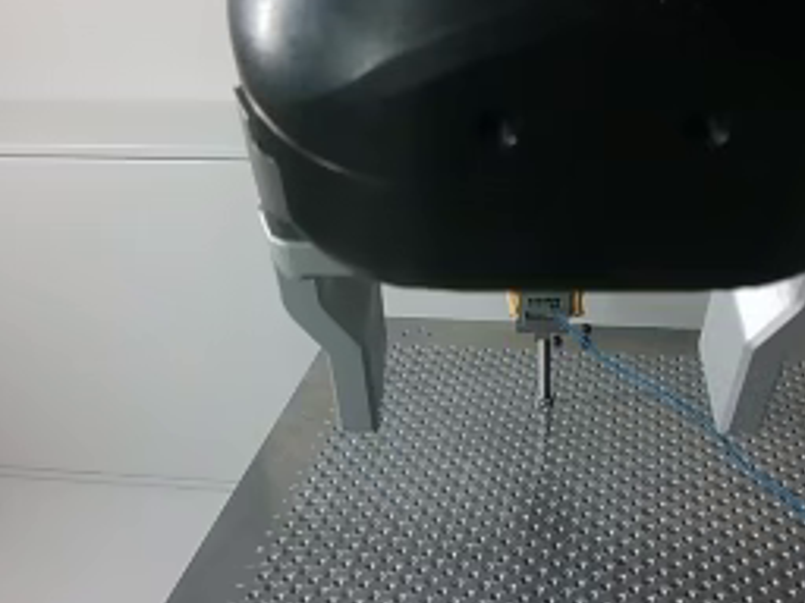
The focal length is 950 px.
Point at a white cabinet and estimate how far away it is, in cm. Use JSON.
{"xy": [83, 321], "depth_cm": 176.1}
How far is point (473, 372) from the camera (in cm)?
97.8
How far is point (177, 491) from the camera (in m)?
1.913
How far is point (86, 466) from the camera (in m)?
1.953
